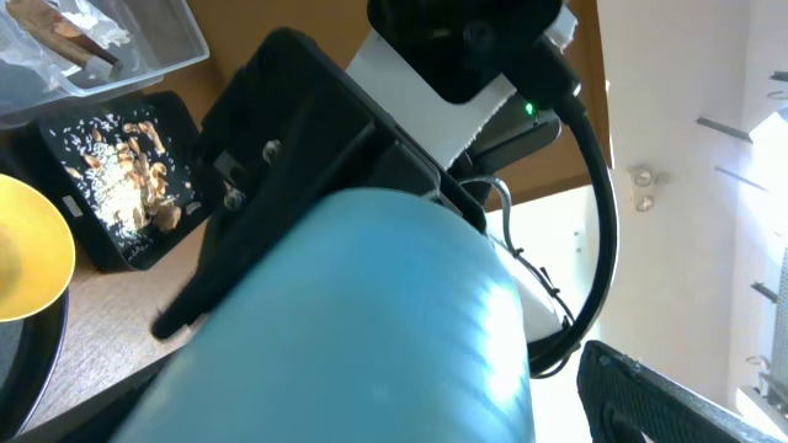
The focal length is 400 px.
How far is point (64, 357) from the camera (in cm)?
37.6
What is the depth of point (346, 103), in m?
0.113
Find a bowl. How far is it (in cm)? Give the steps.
Location: (37, 241)
Opposite edges: (37, 192), (37, 311)
Size in pixels = 311 - 192 = 119 px
Physical size: about 10.3 cm
Depth = focal length * physical size / size in pixels = 400 * 10.3 / 119 = 34.6 cm
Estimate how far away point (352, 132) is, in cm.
10.8
